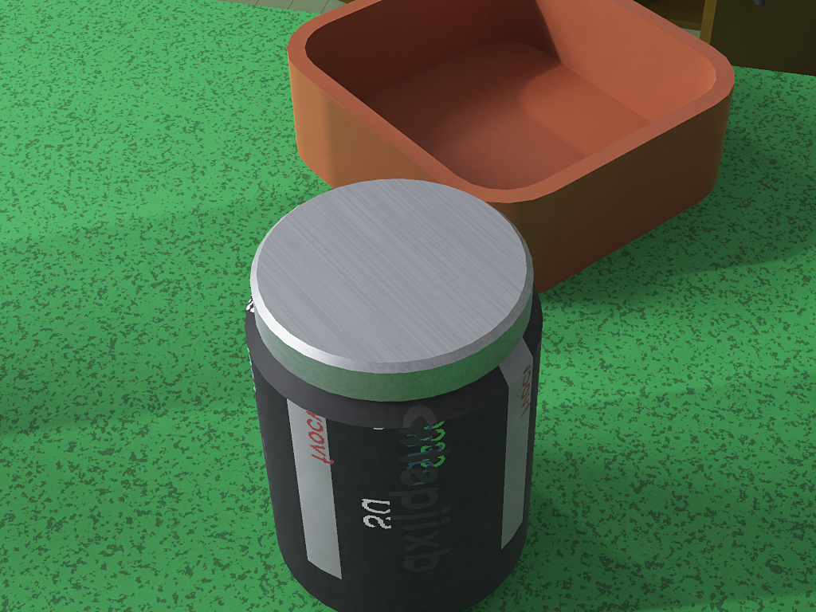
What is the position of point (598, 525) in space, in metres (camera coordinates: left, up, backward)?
(-0.066, -0.076, -0.452)

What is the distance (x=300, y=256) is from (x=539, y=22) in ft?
1.038

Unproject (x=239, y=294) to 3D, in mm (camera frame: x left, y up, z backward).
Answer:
(69, 5, -538)

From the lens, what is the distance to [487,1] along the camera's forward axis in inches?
25.28

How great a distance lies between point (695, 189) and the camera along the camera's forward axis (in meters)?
0.565

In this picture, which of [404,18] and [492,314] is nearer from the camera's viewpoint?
[492,314]

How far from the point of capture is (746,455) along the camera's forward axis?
47.2cm

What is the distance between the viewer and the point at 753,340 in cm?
51.3

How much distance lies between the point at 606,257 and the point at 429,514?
20.3 centimetres

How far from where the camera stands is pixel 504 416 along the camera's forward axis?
0.367 metres

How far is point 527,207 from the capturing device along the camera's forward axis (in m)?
0.498

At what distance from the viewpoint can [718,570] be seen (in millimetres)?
438

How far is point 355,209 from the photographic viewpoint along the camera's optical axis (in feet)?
1.262

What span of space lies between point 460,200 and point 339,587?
0.419 feet

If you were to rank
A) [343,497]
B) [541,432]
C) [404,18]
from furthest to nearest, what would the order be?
1. [404,18]
2. [541,432]
3. [343,497]

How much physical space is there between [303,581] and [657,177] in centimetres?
22.8

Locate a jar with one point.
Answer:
(396,394)
